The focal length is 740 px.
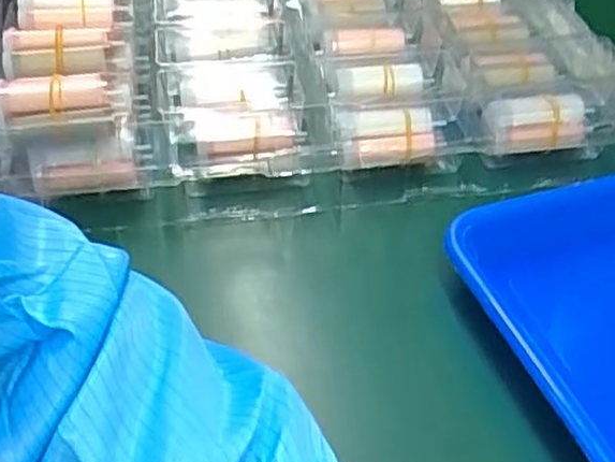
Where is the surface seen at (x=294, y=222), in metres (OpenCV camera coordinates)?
(-0.008, -0.004, 0.458)

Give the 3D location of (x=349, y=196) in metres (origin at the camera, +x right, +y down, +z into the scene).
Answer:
(0.026, -0.021, 0.465)

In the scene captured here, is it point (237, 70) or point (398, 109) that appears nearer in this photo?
point (398, 109)

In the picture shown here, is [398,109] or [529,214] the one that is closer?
[529,214]

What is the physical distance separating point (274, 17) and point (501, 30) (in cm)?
16.7

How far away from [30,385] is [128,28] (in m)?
0.306

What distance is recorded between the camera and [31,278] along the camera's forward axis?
280 millimetres

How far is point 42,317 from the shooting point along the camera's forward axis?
26.5cm

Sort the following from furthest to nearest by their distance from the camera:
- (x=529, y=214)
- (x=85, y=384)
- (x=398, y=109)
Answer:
(x=398, y=109), (x=529, y=214), (x=85, y=384)

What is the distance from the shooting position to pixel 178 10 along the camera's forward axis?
57.5cm

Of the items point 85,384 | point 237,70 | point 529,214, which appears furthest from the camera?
point 237,70

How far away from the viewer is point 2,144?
431 mm

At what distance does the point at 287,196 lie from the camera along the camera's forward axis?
468 millimetres

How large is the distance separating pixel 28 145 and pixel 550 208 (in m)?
0.303

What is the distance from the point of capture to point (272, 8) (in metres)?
0.561

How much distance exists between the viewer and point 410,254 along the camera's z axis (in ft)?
1.466

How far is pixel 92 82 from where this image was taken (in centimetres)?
43.0

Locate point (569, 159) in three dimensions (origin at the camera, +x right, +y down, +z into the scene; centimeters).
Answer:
(17.3, -4.6, 49.0)

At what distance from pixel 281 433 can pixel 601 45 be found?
37.7cm

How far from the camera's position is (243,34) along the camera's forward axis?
1.828ft

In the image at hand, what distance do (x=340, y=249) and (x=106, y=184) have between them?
0.470 ft

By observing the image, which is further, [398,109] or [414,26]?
[414,26]

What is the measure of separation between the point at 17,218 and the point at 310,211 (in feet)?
0.653
